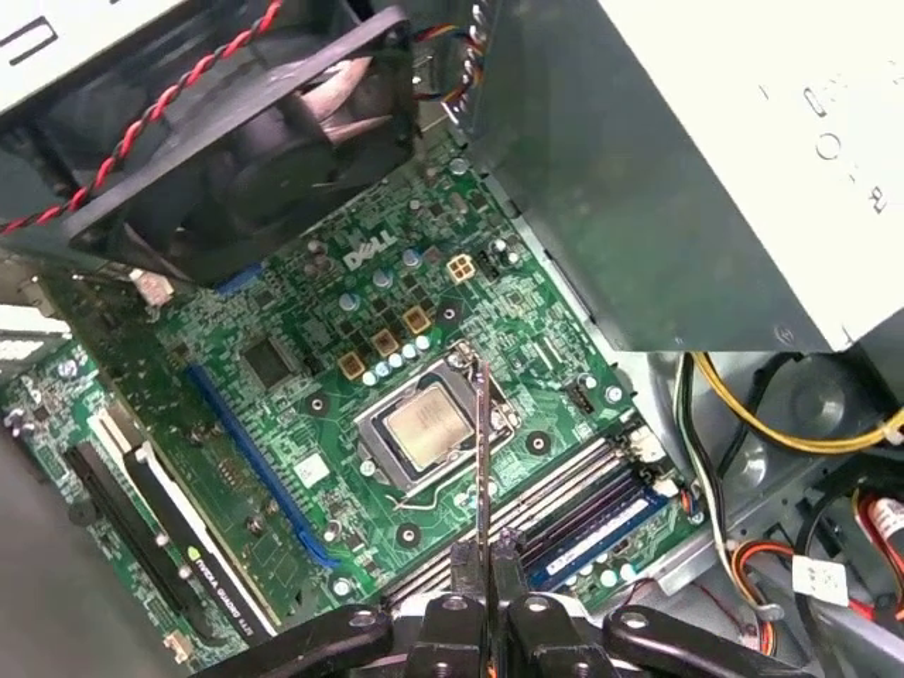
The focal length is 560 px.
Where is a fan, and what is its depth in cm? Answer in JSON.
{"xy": [293, 133], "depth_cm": 15.2}
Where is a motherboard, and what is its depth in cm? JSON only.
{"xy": [262, 437], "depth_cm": 26.2}
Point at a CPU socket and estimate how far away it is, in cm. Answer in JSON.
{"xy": [418, 434], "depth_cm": 25.9}
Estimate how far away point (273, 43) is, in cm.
12.3
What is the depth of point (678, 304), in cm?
18.8
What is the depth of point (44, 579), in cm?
22.4
